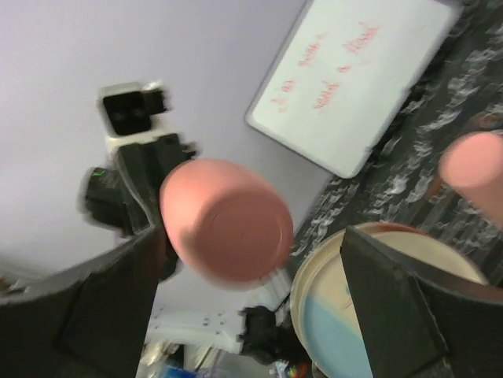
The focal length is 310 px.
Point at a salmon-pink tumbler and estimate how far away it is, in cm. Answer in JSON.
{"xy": [229, 226], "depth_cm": 14.4}
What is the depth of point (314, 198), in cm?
83.8
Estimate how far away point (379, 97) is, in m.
0.668
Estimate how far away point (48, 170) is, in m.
0.721
